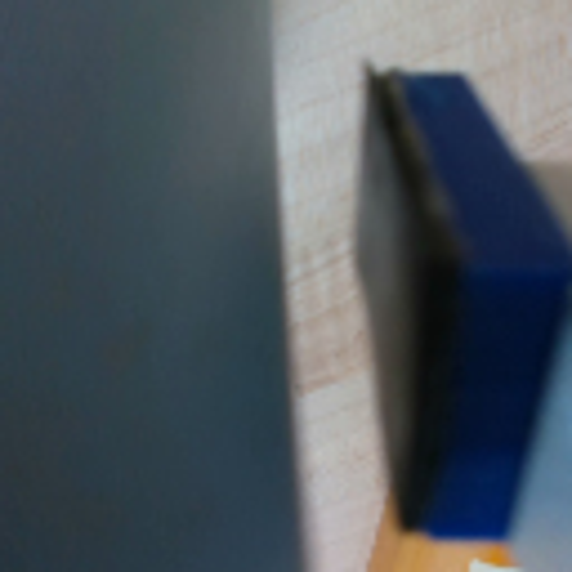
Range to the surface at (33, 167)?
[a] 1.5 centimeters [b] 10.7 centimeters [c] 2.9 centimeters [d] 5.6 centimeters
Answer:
[b] 10.7 centimeters
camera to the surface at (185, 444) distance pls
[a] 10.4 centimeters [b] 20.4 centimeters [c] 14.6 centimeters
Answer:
[c] 14.6 centimeters
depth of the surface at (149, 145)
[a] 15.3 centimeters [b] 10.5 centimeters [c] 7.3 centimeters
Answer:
[b] 10.5 centimeters
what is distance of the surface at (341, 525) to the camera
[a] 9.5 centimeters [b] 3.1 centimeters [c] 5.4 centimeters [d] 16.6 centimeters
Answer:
[d] 16.6 centimeters
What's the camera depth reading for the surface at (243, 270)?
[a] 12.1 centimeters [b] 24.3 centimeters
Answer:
[a] 12.1 centimeters
